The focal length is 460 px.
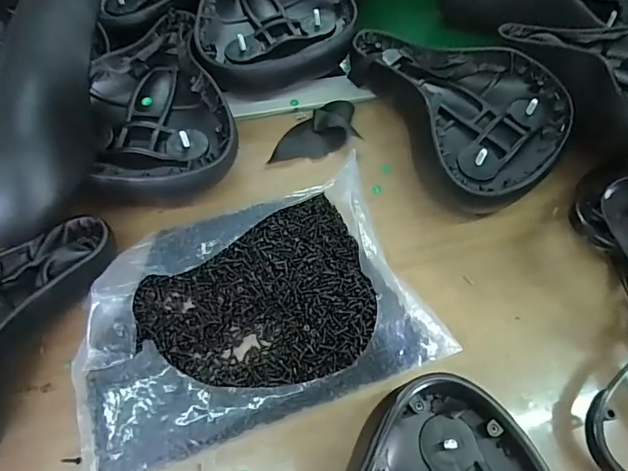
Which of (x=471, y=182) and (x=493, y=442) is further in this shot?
(x=471, y=182)

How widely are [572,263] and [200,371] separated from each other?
367mm

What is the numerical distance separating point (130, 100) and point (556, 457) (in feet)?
1.626

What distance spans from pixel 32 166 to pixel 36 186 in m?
0.016

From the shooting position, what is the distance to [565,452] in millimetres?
366

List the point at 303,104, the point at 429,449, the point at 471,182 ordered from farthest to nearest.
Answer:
1. the point at 303,104
2. the point at 471,182
3. the point at 429,449

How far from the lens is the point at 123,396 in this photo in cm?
36.1

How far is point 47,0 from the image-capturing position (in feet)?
1.308

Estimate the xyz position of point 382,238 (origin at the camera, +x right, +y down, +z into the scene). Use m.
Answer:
(0.069, 0.003, 0.459)

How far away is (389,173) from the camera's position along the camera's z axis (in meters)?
0.481

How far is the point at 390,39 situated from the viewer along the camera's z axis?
0.501 meters

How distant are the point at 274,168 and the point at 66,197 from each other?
19.3cm

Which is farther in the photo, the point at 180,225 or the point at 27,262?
the point at 180,225

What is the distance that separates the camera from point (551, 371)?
1.254ft

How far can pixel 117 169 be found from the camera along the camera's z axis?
1.378 feet

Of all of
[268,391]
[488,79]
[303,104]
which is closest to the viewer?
[268,391]

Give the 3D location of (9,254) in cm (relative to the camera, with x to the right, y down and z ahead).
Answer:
(-24.5, 1.5, 37.9)

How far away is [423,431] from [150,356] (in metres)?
0.222

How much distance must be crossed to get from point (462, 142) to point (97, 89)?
1.173 ft

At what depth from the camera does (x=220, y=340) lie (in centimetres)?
39.8

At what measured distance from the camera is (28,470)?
0.354 metres

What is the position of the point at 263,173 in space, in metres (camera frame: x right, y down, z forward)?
(-0.052, -0.065, 0.479)
